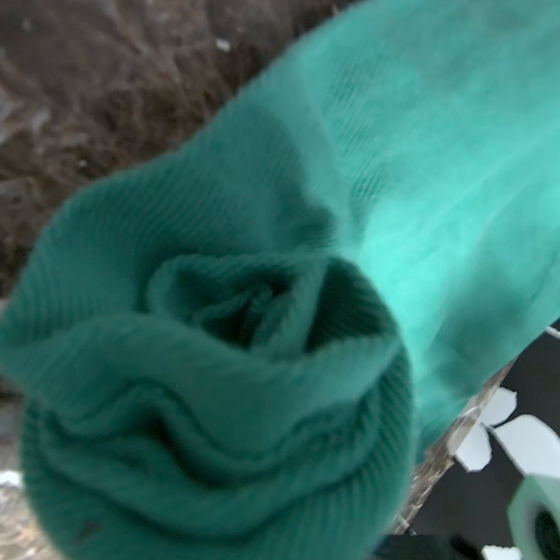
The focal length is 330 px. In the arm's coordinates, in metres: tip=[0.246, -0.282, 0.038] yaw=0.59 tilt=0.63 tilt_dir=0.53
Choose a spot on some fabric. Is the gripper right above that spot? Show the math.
Fabric: at (477, 105)
Where the gripper would land: (199, 403)
Gap right in the picture ~ 0.086 m
Gap up in the picture ~ 0.081 m
Picture right, in the arm's axes = (cos(yaw), sin(yaw)) = (cos(0.59), sin(0.59)) = (0.831, 0.556)
Picture up, in the arm's axes = (-sin(yaw), cos(yaw)) = (-0.556, 0.831)
Move = gap right * picture right + gap up * picture up = 0.086 * (0.831, 0.556) + 0.081 * (-0.556, 0.831) = (0.026, 0.115) m
Target = tip + move = (0.246, -0.282) + (0.026, 0.115) = (0.272, -0.167) m
Length of the move = sqrt(0.026**2 + 0.115**2) = 0.118 m
Lined up (within 0.02 m)? 0.118 >= 0.02, so no
